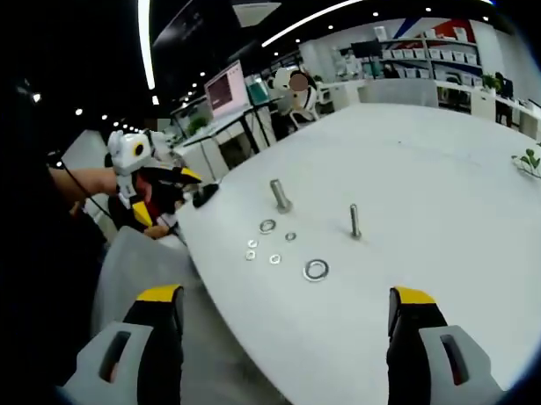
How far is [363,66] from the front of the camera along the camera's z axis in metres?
2.49

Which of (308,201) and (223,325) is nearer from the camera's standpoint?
(223,325)

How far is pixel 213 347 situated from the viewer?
186 mm

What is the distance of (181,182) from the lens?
0.36m

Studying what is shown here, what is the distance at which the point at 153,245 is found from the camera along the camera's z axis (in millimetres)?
331

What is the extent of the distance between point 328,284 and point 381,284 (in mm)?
68

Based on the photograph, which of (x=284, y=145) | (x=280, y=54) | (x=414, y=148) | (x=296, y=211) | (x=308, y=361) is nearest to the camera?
(x=308, y=361)

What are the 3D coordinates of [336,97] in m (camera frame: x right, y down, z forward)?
(1.128, -1.855, 2.739)

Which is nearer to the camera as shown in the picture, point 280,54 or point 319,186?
point 319,186

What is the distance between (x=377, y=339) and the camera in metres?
0.13

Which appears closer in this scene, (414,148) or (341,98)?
(414,148)

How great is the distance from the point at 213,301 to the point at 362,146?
520 mm

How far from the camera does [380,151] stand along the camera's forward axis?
416 millimetres

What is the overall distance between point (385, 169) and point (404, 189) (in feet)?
0.26

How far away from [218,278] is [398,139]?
58.5 centimetres

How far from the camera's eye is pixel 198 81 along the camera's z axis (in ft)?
11.51

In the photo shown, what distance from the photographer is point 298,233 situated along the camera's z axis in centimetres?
30.1

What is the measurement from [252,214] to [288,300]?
0.21 meters

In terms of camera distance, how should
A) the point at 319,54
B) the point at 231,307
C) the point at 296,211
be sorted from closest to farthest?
the point at 231,307 → the point at 296,211 → the point at 319,54

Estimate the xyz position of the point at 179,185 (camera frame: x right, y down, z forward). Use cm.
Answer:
(-20.2, -3.8, 38.0)

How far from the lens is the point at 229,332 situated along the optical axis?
198mm

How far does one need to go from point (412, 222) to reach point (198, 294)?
0.36 m

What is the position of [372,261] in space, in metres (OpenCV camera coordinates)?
(0.133, 0.077, 0.210)
